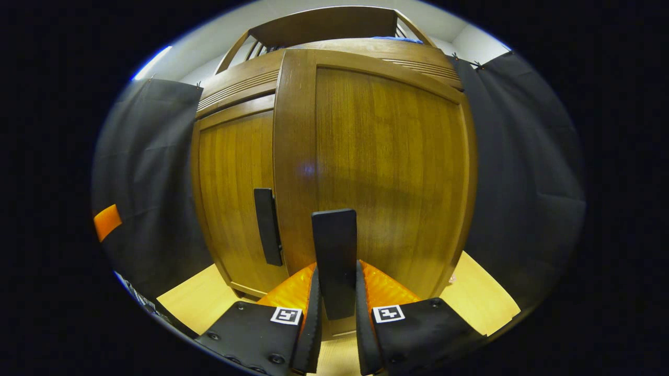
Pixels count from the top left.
Prompt: Depth of the spot at (329, 95) from the viewer?
Response: 13.7 cm

Prompt: Please report the distance between the lens and the spot at (259, 258).
Response: 29.6 cm

Prompt: The spot at (467, 243) vs the spot at (391, 296): is the first one farther from the camera?
Response: Yes

Prompt: So how far away from us is the spot at (408, 119) in this picture?
Response: 16.2 cm

Prompt: Estimate the camera's range to the spot at (245, 83).
Response: 22.8 cm

Prompt: In this picture, how far from the camera is the spot at (335, 235)?
Response: 10.9 cm

